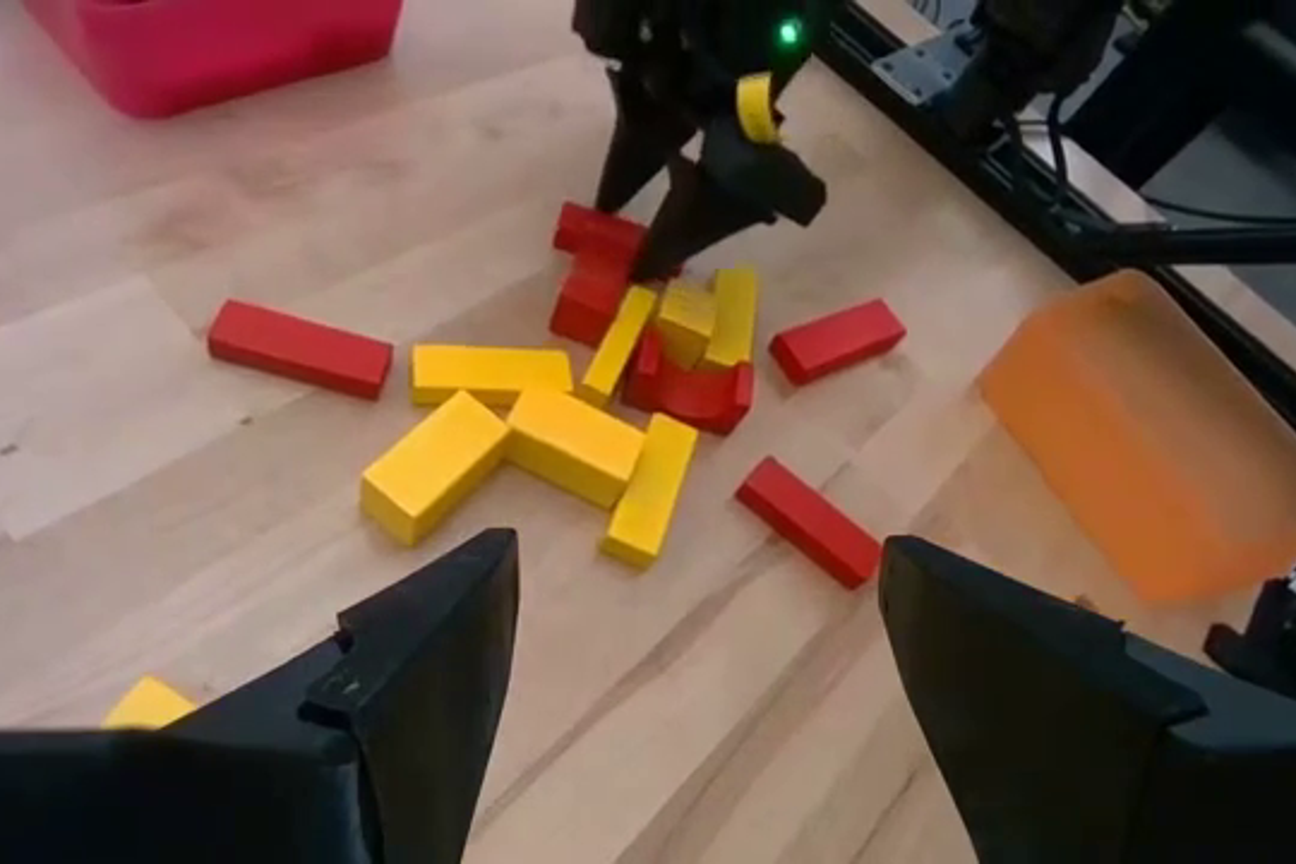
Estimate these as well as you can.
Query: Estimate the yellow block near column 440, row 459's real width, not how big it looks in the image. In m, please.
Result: 0.034 m
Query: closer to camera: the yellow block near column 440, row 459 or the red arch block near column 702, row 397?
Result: the yellow block
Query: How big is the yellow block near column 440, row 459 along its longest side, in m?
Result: 0.065 m
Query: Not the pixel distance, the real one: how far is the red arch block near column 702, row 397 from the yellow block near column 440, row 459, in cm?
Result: 14.5 cm
